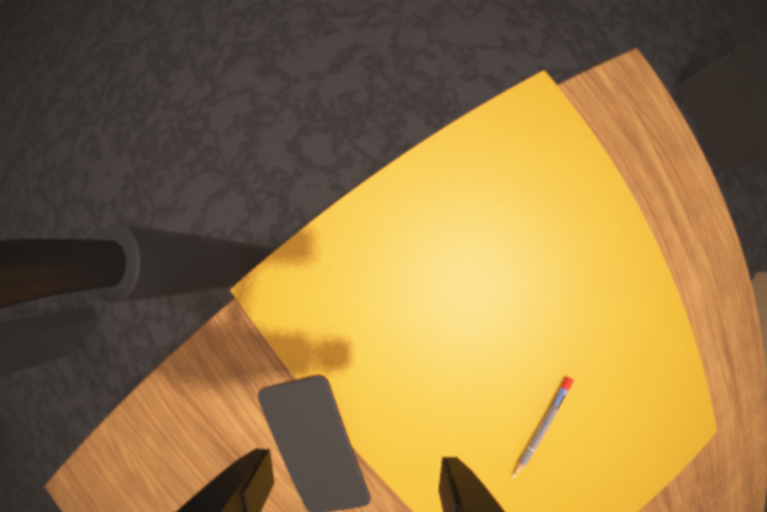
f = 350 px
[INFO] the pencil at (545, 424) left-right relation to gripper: right
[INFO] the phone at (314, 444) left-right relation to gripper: left
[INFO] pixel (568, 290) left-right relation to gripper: right
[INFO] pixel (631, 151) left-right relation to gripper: right
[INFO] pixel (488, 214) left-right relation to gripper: right
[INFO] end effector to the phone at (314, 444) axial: 19.3 cm
